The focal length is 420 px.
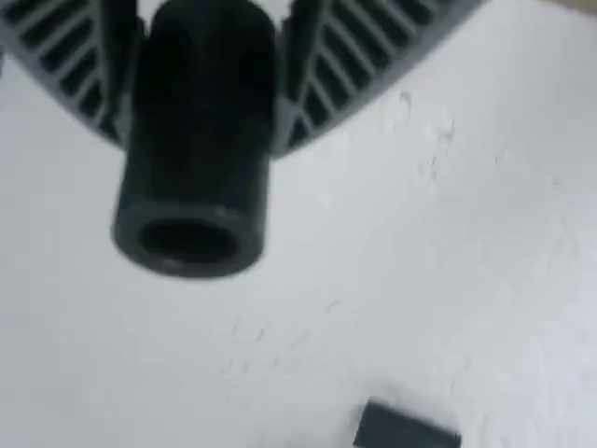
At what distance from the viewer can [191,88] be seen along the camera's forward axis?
58 mm

